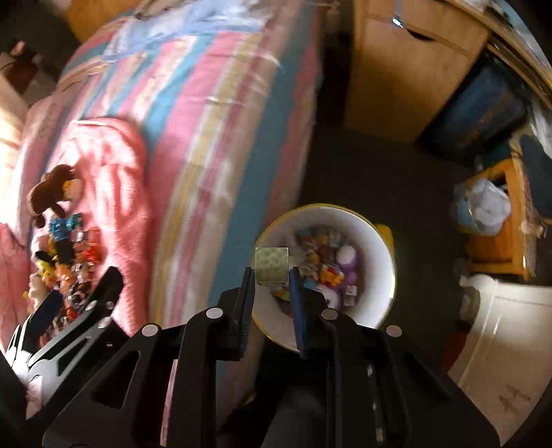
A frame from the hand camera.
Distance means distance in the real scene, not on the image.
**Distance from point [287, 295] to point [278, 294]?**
1.8 cm.

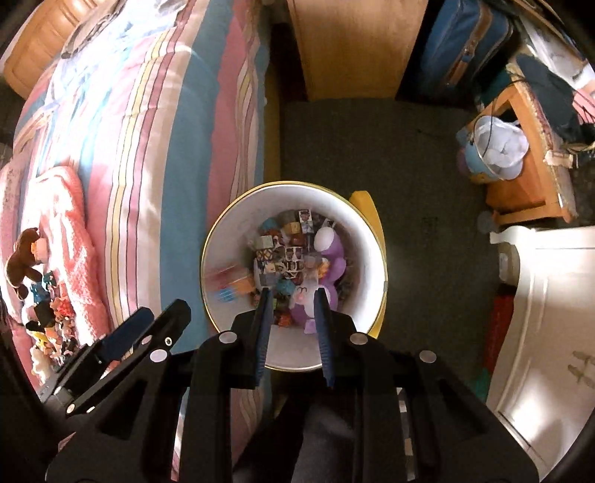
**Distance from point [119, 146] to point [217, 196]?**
18.3 cm.

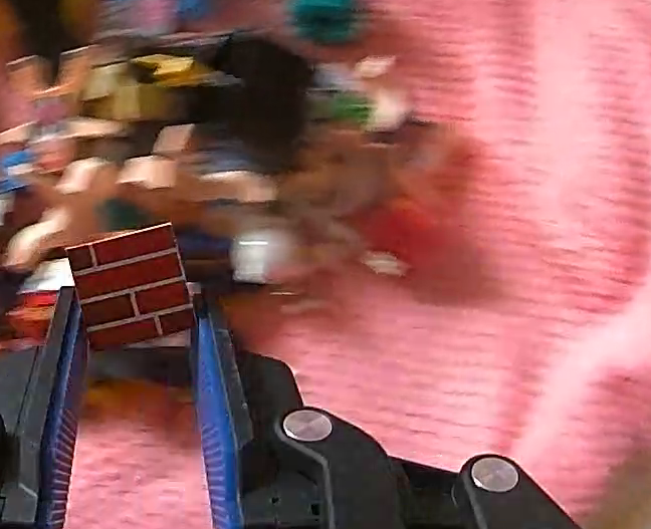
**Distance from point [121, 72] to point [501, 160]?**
19.9 cm.

